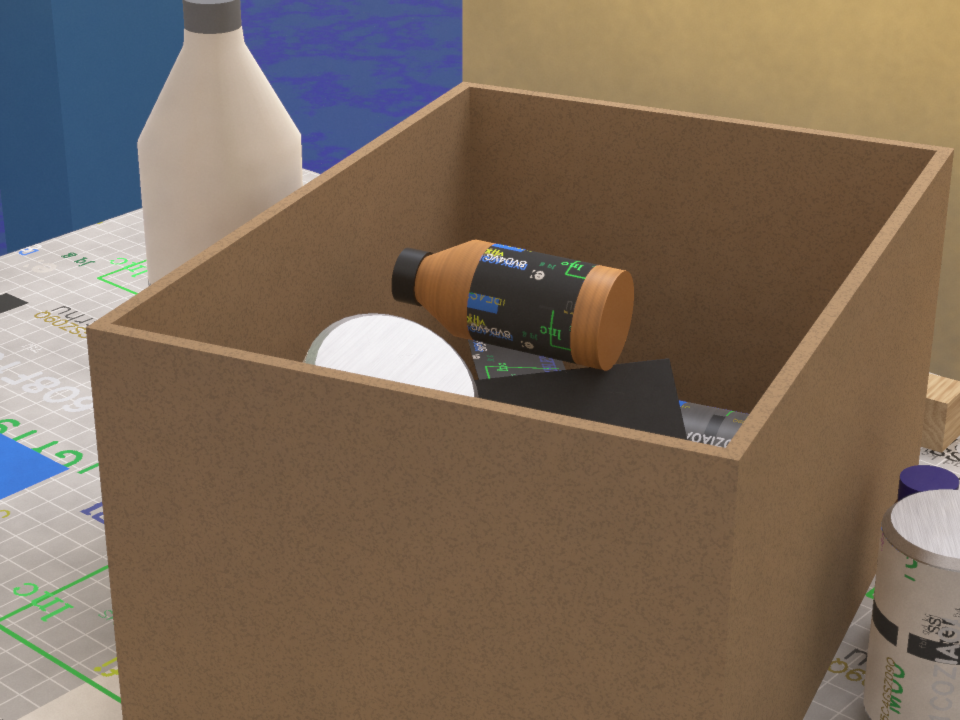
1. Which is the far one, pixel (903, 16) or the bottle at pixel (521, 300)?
Pixel (903, 16)
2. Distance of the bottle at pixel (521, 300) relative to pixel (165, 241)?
20 cm
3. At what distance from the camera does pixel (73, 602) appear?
106 cm
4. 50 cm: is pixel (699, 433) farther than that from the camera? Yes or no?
Yes
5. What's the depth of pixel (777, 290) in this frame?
114 cm
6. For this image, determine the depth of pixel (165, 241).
103 cm
